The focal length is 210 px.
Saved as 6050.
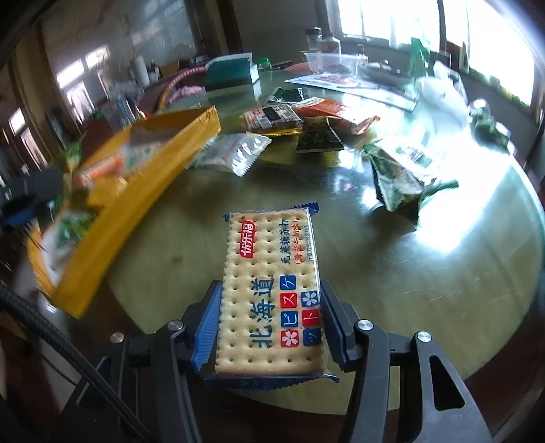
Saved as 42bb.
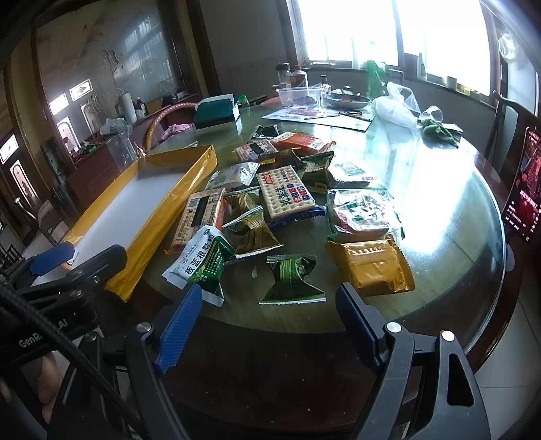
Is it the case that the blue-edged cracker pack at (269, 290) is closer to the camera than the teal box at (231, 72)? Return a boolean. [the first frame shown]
True
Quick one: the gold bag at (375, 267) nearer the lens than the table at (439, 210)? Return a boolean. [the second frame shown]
True
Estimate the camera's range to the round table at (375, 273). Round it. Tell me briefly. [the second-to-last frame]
Roughly 15 centimetres.
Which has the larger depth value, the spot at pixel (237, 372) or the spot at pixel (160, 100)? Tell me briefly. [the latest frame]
The spot at pixel (160, 100) is farther.
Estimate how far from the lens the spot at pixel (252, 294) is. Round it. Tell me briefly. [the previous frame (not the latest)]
It's 11 centimetres away.
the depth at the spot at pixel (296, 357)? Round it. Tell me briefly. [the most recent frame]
I'd estimate 17 centimetres.
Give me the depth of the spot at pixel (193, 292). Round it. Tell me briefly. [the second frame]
Around 10 centimetres.
